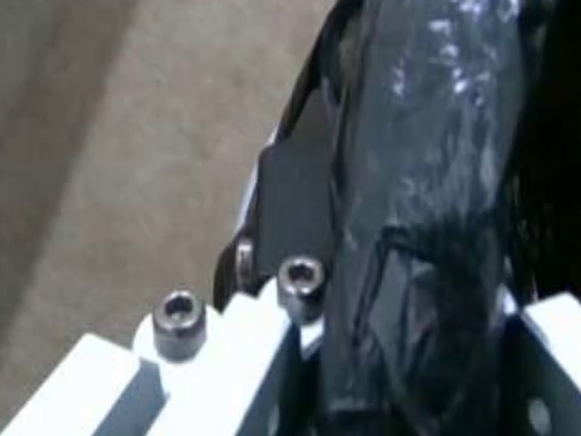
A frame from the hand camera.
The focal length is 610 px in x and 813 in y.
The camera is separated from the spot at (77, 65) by 59.3 cm.
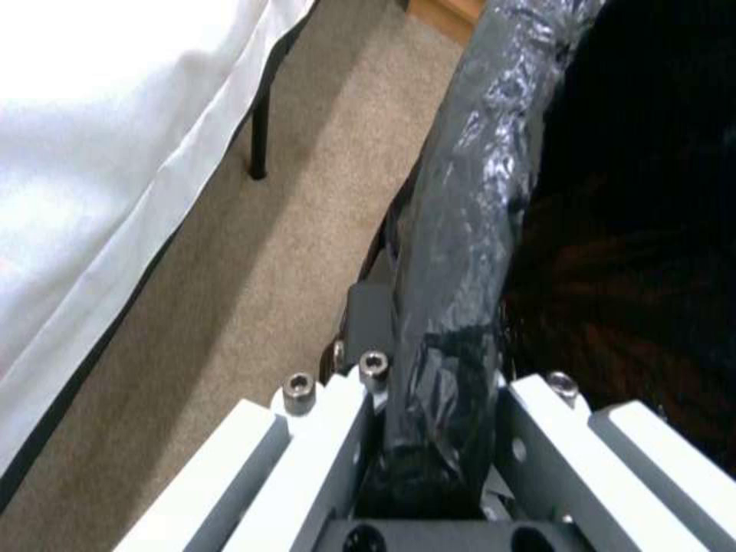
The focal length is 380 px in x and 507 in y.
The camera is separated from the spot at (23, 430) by 15.1 cm.
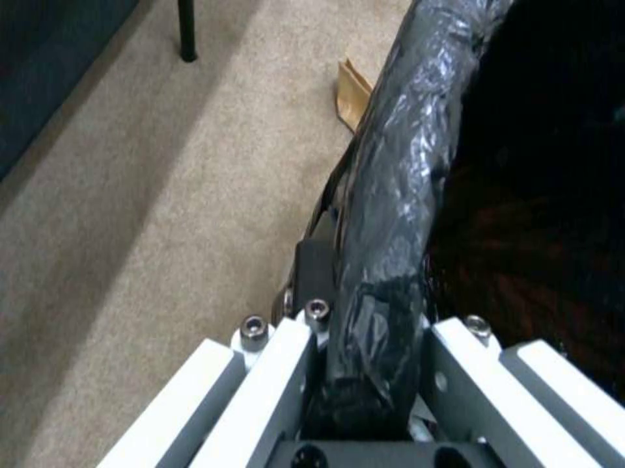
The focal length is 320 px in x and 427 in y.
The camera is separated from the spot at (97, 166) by 44.7 cm.
